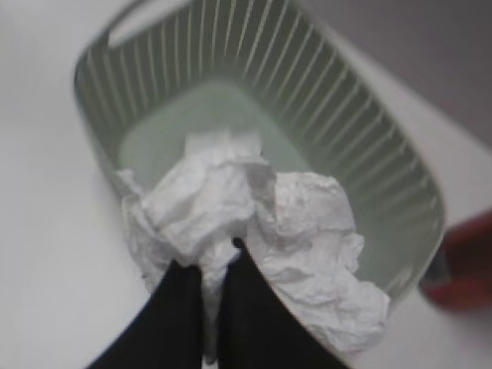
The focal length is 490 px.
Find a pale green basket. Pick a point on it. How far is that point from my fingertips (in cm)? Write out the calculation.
Where the fingertips would meet: pixel (212, 282), depth ~ 12.1 cm
Pale green basket: pixel (238, 60), depth ~ 39.9 cm
Forward = object depth - fingertip depth = 39.9 - 12.1 = 27.8 cm
Right of the fingertips ~ 1.9 cm
Down from the fingertips ~ -12.4 cm
Total distance = sqrt(forward**2 + right**2 + down**2) = sqrt(27.8**2 + 1.9**2 + (-12.4)**2) = 30.5 cm
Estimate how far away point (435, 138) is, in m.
0.432
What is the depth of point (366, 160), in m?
0.346
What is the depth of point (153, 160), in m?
0.373
